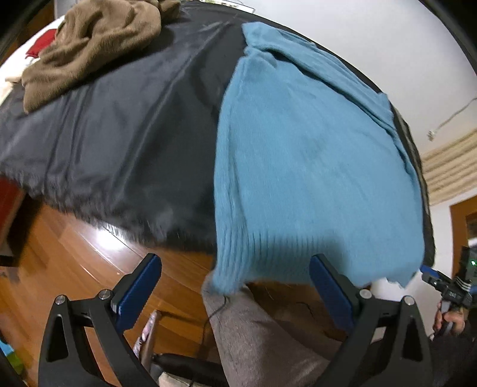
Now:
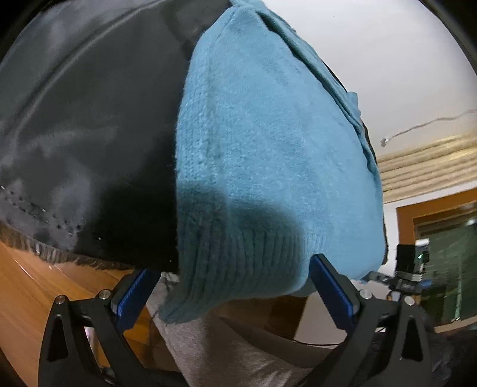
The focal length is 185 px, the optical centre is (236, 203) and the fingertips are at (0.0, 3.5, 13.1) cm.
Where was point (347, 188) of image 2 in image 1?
[362, 198]
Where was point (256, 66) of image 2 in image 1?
[269, 110]
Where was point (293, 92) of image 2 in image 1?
[304, 121]
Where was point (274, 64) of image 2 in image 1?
[286, 100]
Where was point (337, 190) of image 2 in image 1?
[347, 201]
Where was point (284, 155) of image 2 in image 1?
[287, 183]
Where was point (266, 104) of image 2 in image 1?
[275, 144]
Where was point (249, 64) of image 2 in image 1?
[262, 111]
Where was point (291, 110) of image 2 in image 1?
[298, 142]
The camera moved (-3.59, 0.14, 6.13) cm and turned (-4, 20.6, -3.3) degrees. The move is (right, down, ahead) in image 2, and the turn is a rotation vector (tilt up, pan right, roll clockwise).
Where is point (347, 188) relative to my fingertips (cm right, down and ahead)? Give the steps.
Match in image 1: (362, 198)
Lens distortion: too large to triangulate
Depth by eye ≈ 18.9 cm
Right of the camera ≈ 13.1 cm
Down from the camera ≈ -1.7 cm
Offset = (right, down, depth) - fingertips = (13.1, -1.7, 18.9) - (0.0, 3.5, 13.1) = (13.1, -5.2, 5.8) cm
Between the fingers? no
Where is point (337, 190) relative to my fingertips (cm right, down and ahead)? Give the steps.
Match in image 1: (347, 201)
Lens distortion: too large to triangulate
Depth by eye ≈ 16.5 cm
Right of the camera ≈ 10.2 cm
Down from the camera ≈ -1.3 cm
Offset = (right, down, depth) - fingertips = (10.2, -1.3, 16.5) - (0.0, 3.5, 13.1) = (10.2, -4.8, 3.4) cm
Between the fingers? no
